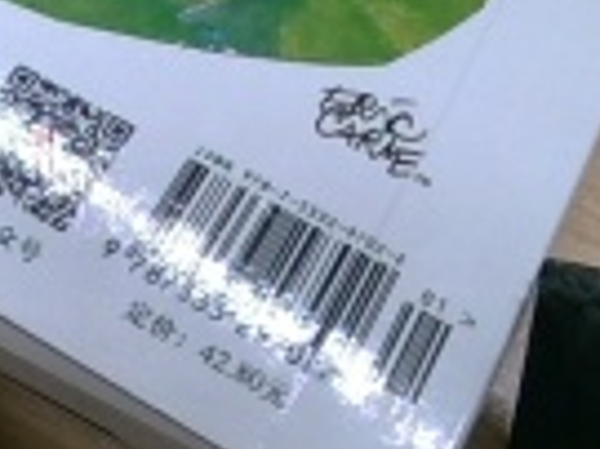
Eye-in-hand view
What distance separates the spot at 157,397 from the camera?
~0.095 meters

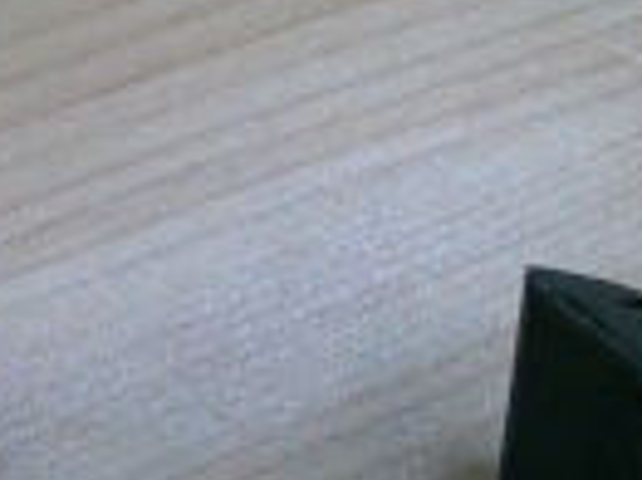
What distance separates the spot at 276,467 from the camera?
~0.108 meters

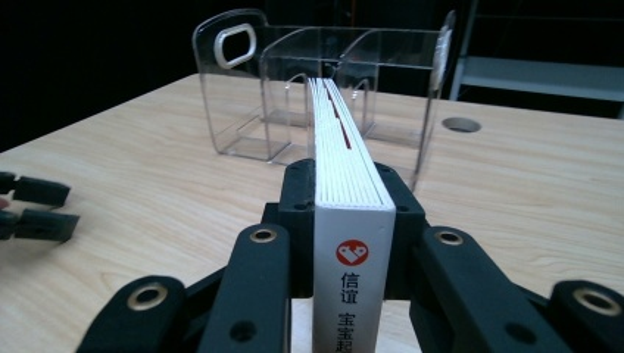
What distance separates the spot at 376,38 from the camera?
~0.365 meters

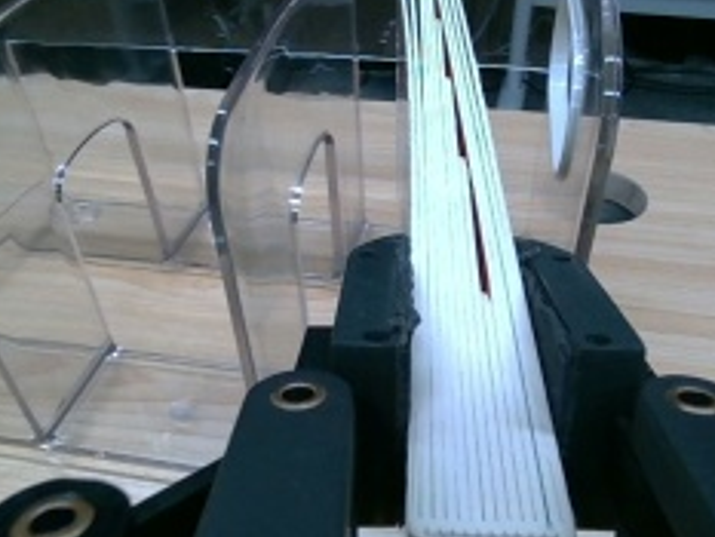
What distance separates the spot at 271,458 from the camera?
~0.063 meters

